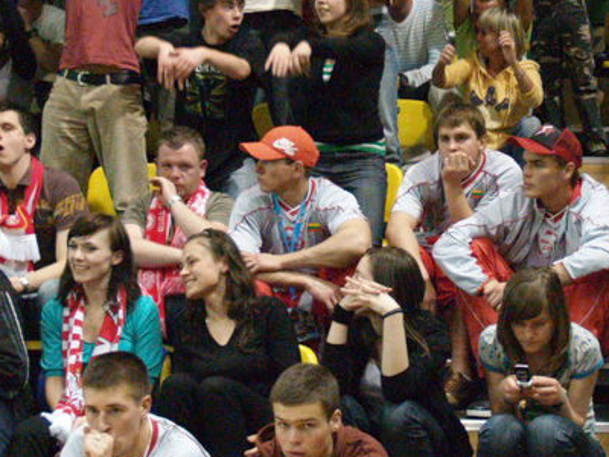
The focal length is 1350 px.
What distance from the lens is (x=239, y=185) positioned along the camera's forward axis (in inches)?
220

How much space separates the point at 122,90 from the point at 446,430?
7.22ft

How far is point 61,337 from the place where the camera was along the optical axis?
14.7 feet

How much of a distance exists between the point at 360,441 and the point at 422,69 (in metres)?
3.24

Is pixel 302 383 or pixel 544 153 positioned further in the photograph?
pixel 544 153

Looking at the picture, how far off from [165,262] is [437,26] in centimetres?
221

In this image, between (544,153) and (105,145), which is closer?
(544,153)

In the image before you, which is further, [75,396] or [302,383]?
[75,396]

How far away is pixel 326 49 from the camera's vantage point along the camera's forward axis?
17.5 ft

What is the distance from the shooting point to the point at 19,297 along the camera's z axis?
4.90 m

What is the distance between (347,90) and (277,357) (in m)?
1.47

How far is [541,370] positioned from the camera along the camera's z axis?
411 cm

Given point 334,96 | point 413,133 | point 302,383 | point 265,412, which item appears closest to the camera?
point 302,383

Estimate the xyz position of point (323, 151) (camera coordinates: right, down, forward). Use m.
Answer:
(0.08, -0.31, 5.44)

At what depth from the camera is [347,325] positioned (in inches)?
170

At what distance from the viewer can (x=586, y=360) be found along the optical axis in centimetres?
410

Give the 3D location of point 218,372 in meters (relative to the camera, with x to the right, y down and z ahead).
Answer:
(-0.26, 0.44, 4.24)

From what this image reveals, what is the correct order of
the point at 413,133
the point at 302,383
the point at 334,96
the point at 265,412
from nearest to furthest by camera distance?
the point at 302,383, the point at 265,412, the point at 334,96, the point at 413,133

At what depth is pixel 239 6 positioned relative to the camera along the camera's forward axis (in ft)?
19.1

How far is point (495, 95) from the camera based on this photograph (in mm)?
5897

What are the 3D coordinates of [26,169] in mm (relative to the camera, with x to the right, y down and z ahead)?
(-1062, -229, 5334)

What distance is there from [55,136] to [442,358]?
87.2 inches

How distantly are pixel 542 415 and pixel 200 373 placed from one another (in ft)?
3.47
